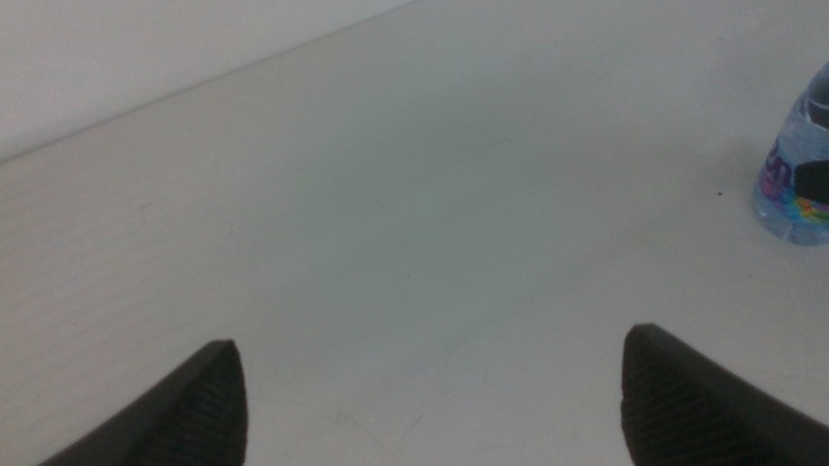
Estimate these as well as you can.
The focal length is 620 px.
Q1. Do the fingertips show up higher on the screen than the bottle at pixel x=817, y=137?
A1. No.

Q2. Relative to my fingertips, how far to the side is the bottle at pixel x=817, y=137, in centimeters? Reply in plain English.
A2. I need to move sideways to line up with the bottle at pixel x=817, y=137, and the move is 21.8 cm right.

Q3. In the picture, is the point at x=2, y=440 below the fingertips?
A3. Yes.

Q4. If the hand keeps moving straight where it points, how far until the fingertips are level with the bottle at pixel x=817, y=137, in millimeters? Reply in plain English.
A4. Along the tool axis, the bottle at pixel x=817, y=137 sits beyond the tool tip by 239 mm.

